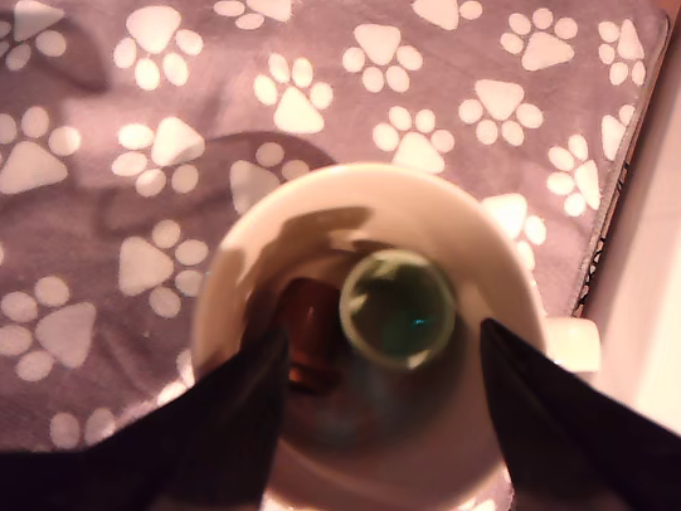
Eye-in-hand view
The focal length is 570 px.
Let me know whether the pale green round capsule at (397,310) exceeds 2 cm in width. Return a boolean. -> true
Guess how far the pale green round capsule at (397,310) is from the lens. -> Somewhere near 18.8 cm.
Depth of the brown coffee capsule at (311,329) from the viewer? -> It's 17.2 cm away.
